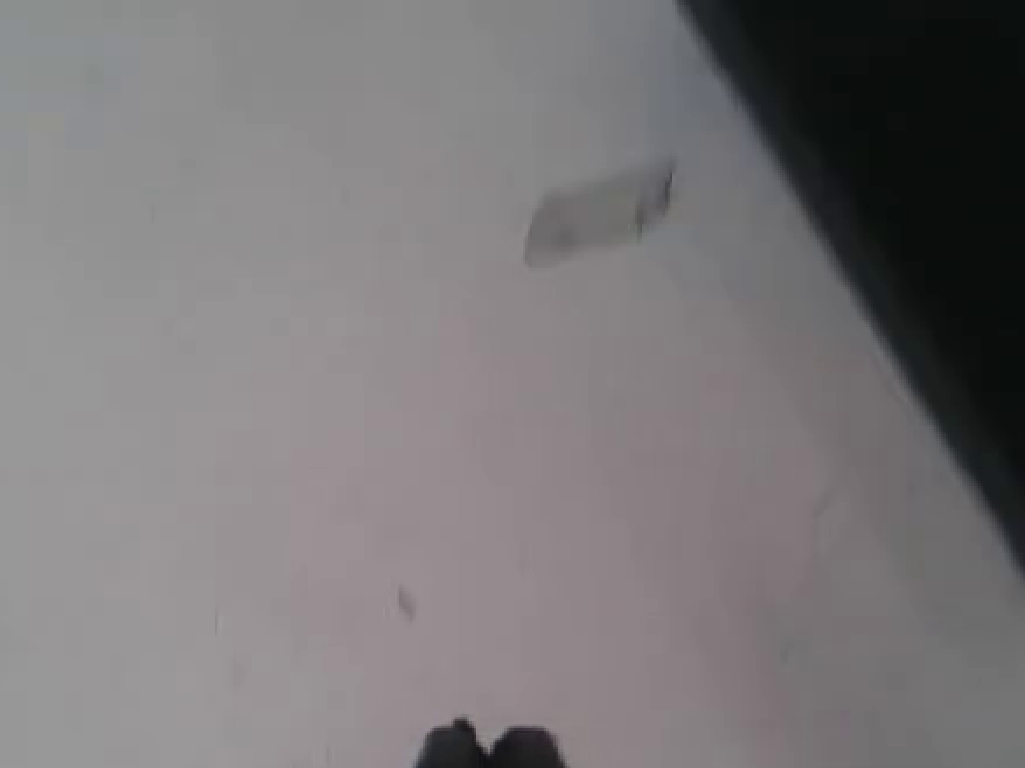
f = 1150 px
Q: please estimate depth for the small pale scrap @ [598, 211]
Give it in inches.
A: 14.9
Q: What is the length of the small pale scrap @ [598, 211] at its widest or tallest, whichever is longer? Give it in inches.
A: 1.9
